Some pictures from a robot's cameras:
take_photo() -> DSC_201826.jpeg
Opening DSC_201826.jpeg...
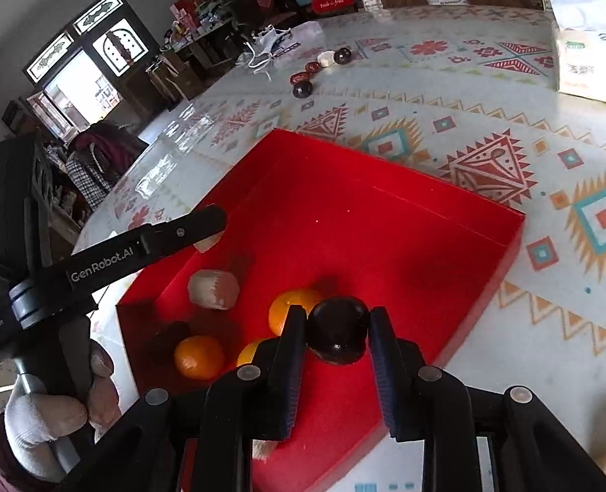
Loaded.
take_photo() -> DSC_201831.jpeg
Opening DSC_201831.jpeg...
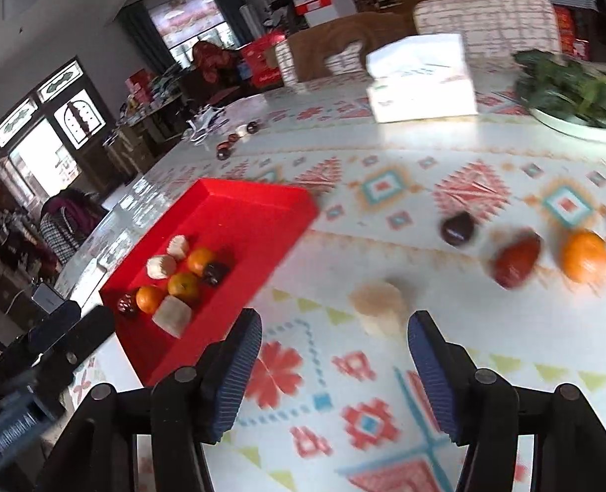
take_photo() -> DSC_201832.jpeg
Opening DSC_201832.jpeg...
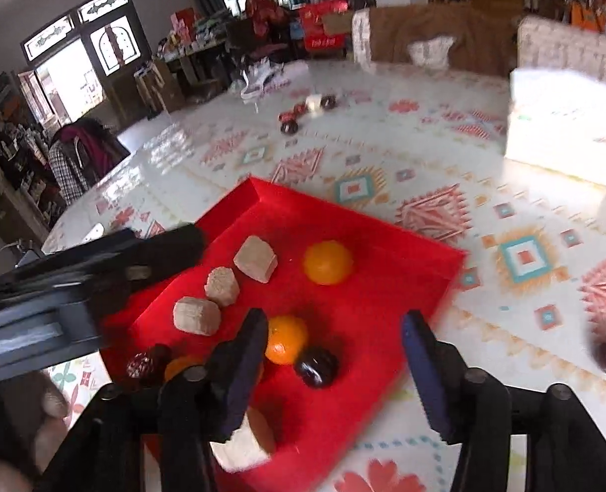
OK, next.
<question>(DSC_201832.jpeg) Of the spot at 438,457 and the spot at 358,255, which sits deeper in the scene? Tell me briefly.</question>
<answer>I think the spot at 358,255.</answer>
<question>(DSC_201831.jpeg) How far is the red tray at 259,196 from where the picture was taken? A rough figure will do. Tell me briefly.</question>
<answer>Depth: 36cm.</answer>
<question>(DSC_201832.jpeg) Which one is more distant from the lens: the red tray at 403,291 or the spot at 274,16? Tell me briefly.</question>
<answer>Looks like the spot at 274,16.</answer>
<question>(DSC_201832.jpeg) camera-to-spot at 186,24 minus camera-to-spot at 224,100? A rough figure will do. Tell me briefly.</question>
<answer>The spot at 186,24 sits 232cm further back.</answer>
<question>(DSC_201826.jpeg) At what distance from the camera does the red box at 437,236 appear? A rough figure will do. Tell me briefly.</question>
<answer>Roughly 17cm.</answer>
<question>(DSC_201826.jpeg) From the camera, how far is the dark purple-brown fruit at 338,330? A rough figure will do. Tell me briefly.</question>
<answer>The dark purple-brown fruit at 338,330 sits about 10cm away.</answer>
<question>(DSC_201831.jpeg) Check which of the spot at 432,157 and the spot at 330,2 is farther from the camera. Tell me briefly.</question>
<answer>The spot at 330,2 is further.</answer>
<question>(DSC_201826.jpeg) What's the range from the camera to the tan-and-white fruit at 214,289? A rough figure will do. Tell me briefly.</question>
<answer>Looks like 21cm.</answer>
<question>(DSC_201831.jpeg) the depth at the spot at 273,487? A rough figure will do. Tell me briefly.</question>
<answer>About 15cm.</answer>
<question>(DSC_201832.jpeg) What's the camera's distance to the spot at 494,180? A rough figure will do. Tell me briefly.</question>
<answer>Around 26cm.</answer>
